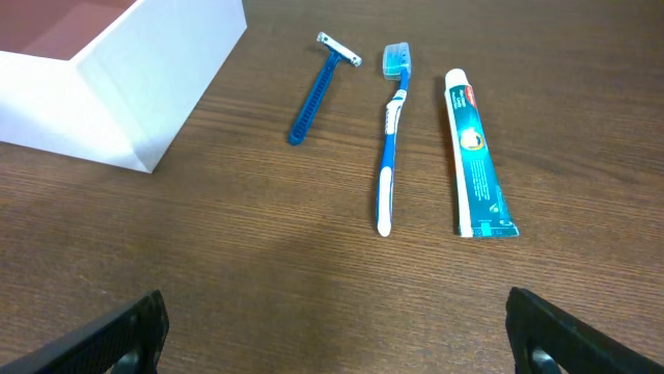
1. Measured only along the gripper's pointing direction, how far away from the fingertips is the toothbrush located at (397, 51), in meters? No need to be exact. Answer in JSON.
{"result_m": 0.25}
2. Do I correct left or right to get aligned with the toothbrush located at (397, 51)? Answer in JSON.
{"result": "right"}
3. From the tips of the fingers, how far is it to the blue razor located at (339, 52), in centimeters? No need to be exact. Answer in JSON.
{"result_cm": 25}
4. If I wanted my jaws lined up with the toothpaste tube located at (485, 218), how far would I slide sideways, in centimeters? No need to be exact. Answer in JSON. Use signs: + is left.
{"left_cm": -10}
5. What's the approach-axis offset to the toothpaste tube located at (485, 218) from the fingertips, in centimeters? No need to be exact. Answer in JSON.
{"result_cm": 11}
